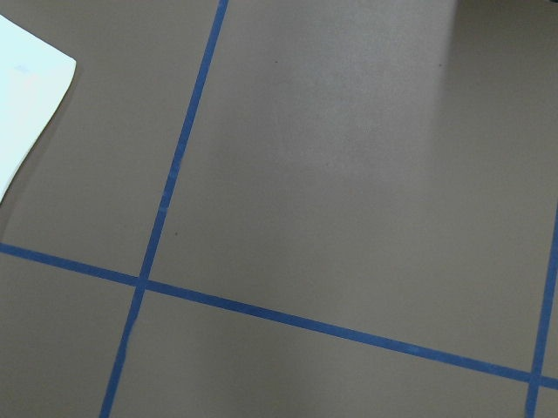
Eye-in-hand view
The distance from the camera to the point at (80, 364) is 40.2 centimetres.
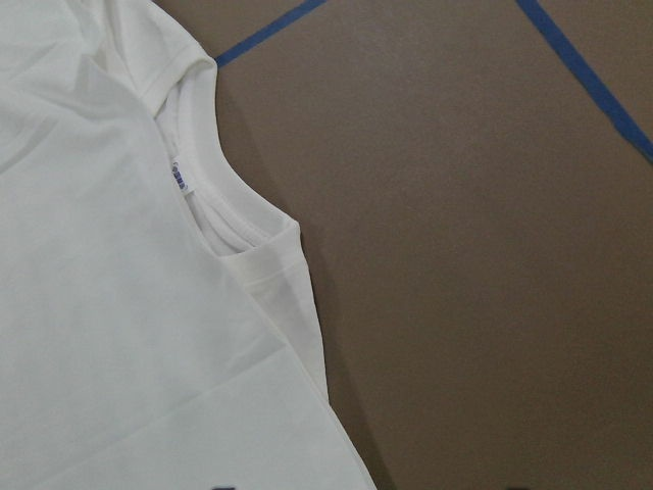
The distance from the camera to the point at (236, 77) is 33.4 centimetres.
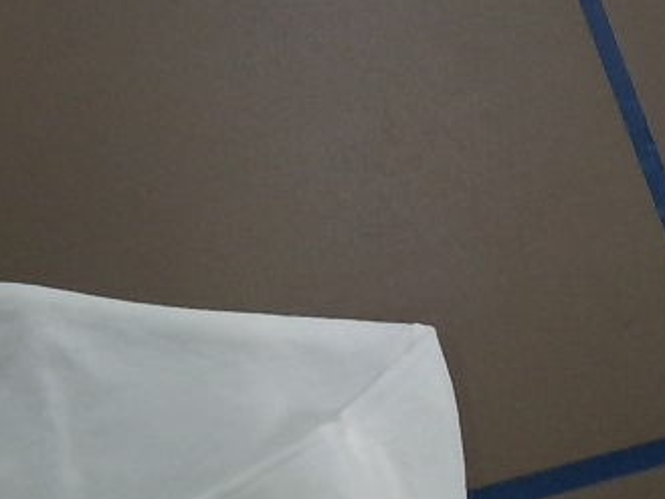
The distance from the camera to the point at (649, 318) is 37.1 centimetres.
